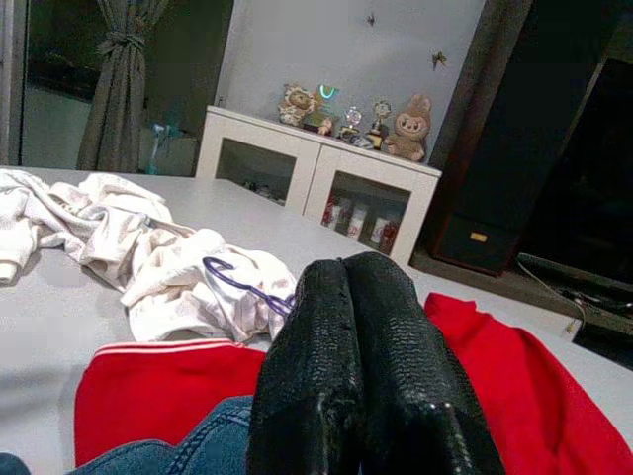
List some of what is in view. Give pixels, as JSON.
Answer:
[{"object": "hanger", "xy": [247, 286]}]

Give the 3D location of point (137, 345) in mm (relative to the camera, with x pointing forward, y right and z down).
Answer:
(302, -135, 87)

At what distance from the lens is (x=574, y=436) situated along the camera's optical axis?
0.347m

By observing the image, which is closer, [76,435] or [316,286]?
[316,286]

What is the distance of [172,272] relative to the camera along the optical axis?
1.171ft

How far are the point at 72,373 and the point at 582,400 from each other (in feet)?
1.512

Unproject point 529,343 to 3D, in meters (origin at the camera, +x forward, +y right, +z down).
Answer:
(0.466, 0.252, 0.132)

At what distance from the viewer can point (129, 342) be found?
300 mm

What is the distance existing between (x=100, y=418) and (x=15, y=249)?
0.850ft

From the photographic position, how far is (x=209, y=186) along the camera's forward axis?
0.978 meters

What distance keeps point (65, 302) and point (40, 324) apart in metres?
0.040

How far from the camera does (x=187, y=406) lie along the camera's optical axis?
26.7 centimetres

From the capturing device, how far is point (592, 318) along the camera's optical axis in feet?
4.061

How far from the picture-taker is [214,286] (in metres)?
0.346

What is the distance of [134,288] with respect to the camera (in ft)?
1.179

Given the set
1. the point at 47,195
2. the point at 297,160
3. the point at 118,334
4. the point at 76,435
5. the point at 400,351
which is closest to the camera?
the point at 400,351

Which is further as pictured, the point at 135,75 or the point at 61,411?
the point at 135,75

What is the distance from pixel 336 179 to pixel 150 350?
0.999 meters
